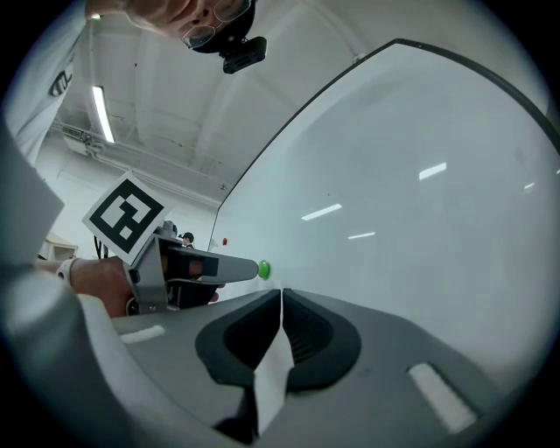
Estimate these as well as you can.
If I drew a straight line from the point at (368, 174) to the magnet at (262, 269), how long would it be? Going straight from the point at (368, 174) to the magnet at (262, 269) covers 7.7 inches.
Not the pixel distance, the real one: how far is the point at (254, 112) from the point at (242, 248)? Straight-line distance, the point at (254, 112) to the point at (242, 248): 101.0 inches.
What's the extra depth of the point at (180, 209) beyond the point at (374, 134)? The front-to-back separation from the point at (374, 134) back to the point at (180, 209) is 106.4 inches.
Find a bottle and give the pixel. The camera can't see the bottle from here.
